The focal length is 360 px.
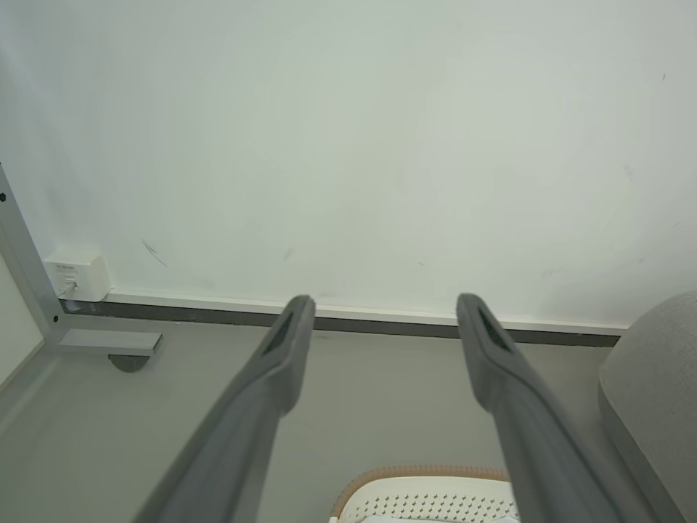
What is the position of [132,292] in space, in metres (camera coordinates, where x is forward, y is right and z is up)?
(0.793, -0.465, -0.067)

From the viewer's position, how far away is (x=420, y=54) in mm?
549

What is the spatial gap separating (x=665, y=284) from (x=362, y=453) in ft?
2.57

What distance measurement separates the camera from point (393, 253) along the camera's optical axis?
73.1cm

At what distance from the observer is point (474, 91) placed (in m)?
0.57

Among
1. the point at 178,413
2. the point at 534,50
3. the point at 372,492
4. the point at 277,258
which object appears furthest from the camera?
the point at 277,258

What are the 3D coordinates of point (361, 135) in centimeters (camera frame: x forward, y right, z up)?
(61.4, 2.3, 21.5)

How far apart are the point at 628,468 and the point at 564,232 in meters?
0.44

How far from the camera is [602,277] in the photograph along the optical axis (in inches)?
29.36

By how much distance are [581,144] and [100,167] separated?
0.86 metres

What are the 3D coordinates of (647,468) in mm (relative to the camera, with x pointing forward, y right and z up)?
(483, 463, -322)

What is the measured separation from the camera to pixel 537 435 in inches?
2.39

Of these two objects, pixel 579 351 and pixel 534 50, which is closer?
pixel 534 50

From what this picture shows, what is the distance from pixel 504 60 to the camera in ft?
1.79

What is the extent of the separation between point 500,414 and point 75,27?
75.3 centimetres

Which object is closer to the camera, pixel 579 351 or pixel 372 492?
pixel 372 492

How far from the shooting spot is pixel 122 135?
62.9 centimetres

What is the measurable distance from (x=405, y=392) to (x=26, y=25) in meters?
0.88

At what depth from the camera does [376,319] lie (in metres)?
0.81

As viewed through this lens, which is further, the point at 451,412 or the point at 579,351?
the point at 579,351

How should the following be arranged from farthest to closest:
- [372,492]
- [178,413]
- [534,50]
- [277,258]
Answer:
1. [277,258]
2. [178,413]
3. [534,50]
4. [372,492]

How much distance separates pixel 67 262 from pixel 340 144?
571 mm

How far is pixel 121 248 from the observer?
29.21 inches
